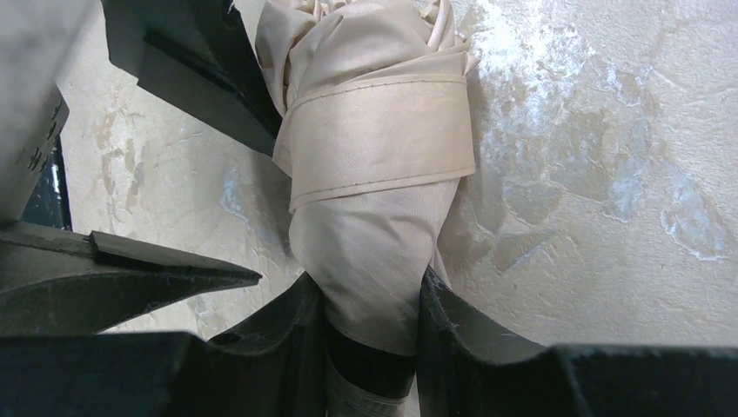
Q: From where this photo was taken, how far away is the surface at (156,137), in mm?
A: The image puts the surface at (156,137) at a depth of 207 mm.
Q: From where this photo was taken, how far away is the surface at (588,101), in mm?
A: The image puts the surface at (588,101) at a depth of 124 mm.
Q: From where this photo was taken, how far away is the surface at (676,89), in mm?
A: The image puts the surface at (676,89) at a depth of 114 mm.
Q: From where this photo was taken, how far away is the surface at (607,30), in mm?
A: The image puts the surface at (607,30) at a depth of 120 mm.
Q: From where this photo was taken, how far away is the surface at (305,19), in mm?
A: The image puts the surface at (305,19) at a depth of 104 mm.
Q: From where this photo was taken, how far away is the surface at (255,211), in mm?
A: The image puts the surface at (255,211) at a depth of 185 mm.
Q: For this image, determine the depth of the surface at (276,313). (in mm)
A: Measured from the camera, the surface at (276,313) is 87 mm away.
